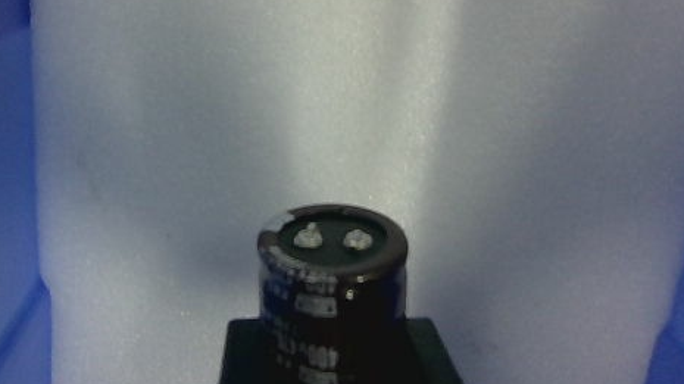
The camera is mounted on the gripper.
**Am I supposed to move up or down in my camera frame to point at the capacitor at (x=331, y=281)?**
Should be up.

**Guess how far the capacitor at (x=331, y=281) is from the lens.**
Approximately 4.9 inches.

